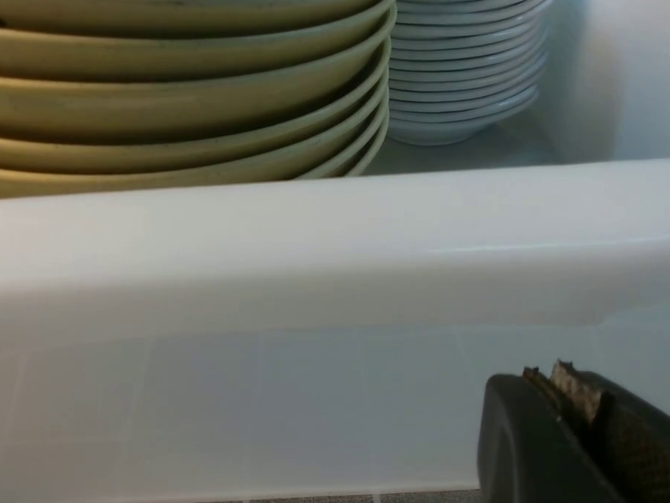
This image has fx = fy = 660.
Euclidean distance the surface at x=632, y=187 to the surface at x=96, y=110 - 13.3 cm.
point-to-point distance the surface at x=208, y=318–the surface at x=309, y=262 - 2.6 cm.
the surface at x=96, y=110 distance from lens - 17.9 cm.
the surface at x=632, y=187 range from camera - 12.8 cm.
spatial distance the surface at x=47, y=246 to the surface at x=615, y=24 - 31.9 cm.
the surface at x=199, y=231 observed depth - 12.4 cm.
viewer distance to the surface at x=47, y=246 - 12.2 cm.
